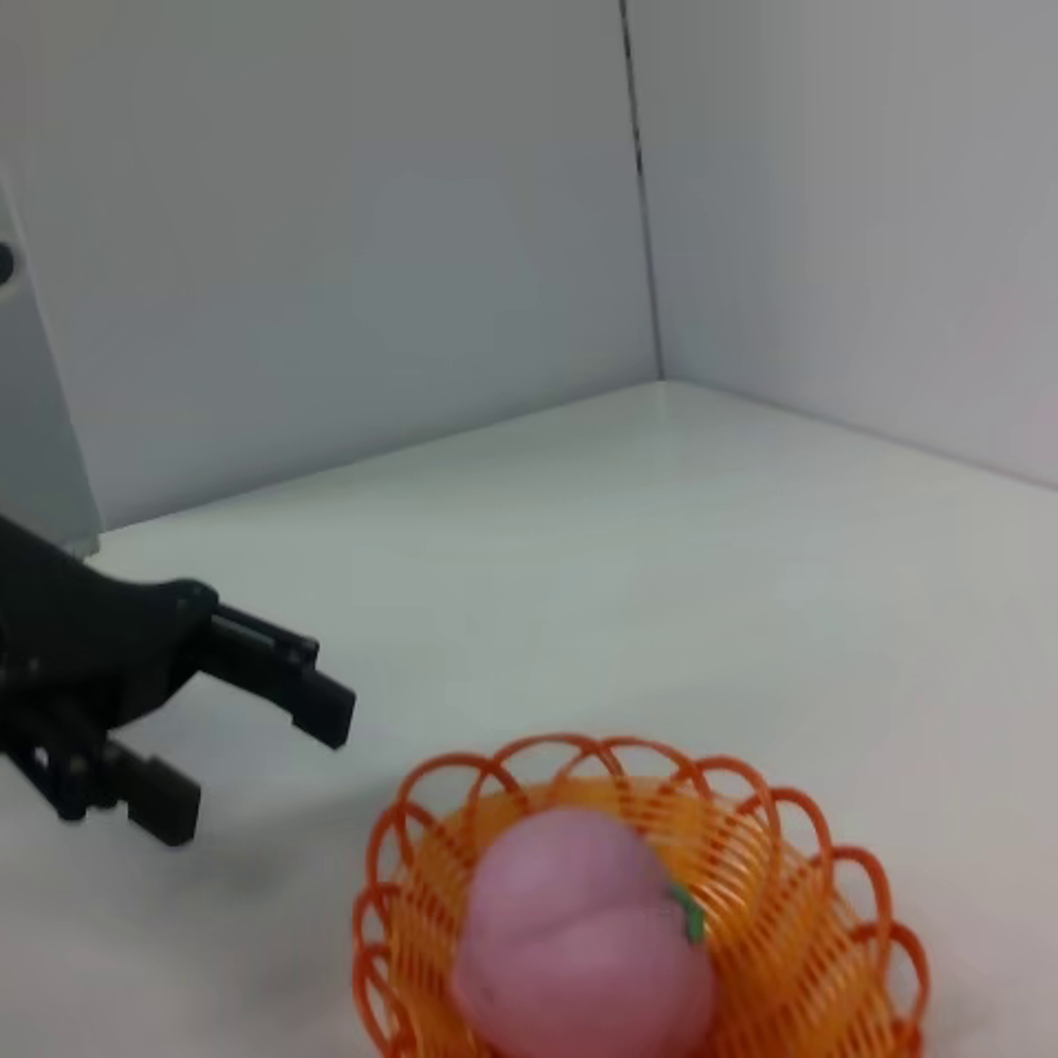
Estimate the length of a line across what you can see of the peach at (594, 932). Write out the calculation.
Real size ≈ 5.1 cm
Opposite edges: (461, 932), (686, 932)
Size in the image = 686 − 461 = 225 px
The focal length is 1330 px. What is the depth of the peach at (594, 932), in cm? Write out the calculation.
Depth = focal length × real size / size in the image = 1330 × 5.1 / 225 = 30.1 cm
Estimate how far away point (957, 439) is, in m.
0.685
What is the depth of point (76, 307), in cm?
81.1
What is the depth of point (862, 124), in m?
0.688
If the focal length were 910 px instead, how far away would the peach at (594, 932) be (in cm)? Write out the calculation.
Depth = focal length × real size / size in the image = 910 × 5.1 / 225 = 20.6 cm
